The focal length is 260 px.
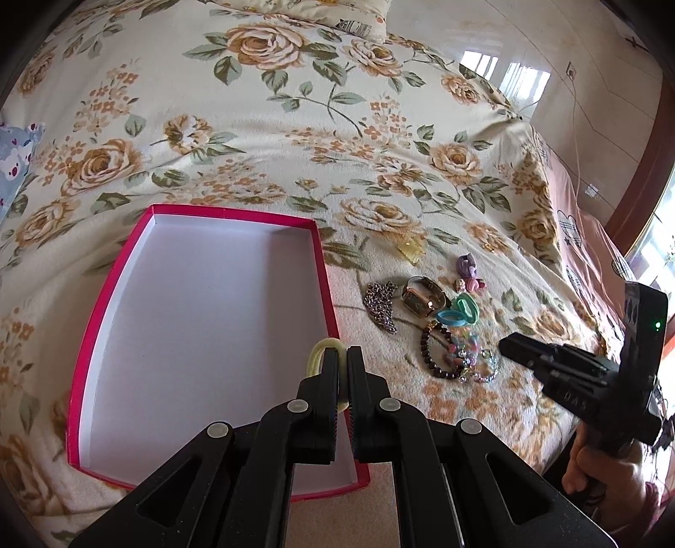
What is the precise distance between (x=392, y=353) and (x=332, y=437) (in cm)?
18.2

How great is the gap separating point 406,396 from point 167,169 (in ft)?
1.59

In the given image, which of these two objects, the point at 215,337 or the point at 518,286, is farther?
the point at 518,286

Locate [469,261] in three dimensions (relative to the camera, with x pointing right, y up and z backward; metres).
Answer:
(0.202, 0.043, -0.378)

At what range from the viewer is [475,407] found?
211 mm

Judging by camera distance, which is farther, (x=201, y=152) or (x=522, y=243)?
(x=522, y=243)

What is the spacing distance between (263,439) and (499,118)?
3.269 ft

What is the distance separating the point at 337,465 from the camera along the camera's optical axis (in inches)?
6.29

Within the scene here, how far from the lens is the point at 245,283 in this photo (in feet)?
0.81

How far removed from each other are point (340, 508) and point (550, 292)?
55.9 cm

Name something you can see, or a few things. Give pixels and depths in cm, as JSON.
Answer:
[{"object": "bed", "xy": [295, 127], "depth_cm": 45.9}]

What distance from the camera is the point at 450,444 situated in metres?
0.06

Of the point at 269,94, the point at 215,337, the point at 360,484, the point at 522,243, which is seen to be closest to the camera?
the point at 360,484

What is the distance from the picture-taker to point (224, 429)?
0.07 meters

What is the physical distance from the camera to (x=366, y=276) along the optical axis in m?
0.32

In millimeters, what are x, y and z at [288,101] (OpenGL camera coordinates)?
(-108, 383, -425)

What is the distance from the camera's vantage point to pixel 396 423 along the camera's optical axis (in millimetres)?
70

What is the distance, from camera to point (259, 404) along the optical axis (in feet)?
0.58
